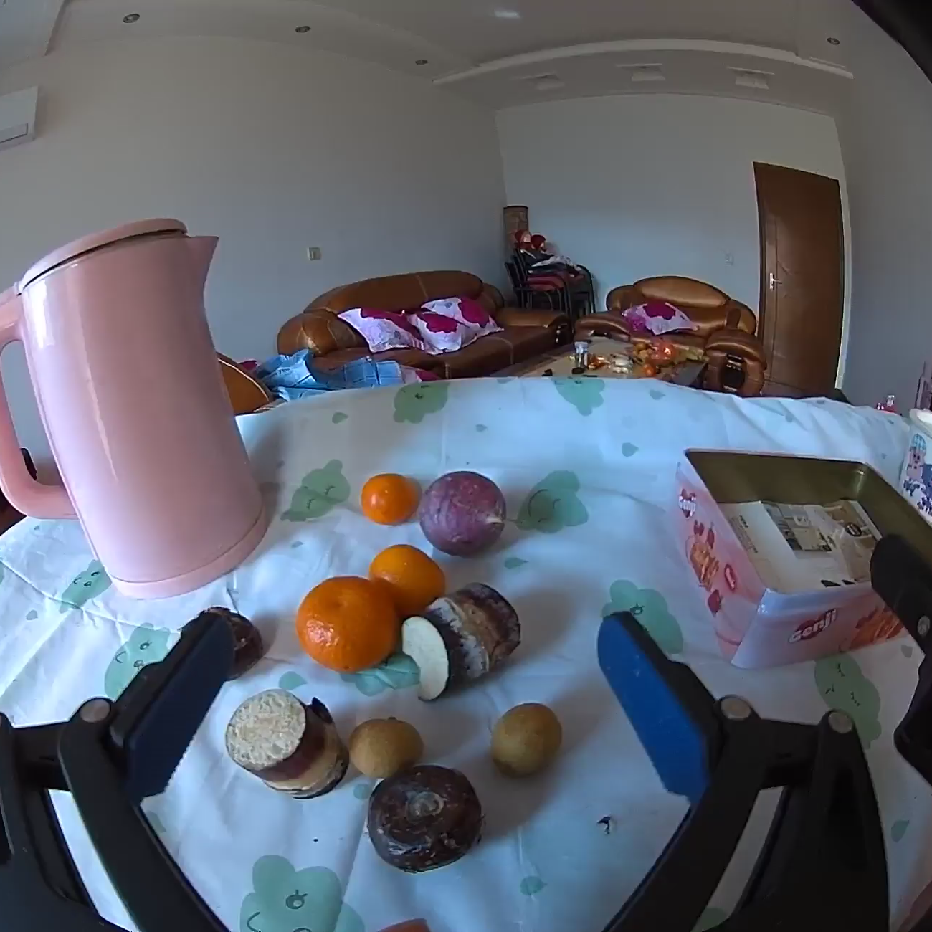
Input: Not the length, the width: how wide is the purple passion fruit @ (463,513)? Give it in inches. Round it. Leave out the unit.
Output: 2
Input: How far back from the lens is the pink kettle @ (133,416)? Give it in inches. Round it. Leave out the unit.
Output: 9
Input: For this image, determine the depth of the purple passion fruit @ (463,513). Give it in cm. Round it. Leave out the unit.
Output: 24
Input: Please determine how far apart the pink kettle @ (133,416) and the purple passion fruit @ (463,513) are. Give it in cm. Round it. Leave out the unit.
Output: 20
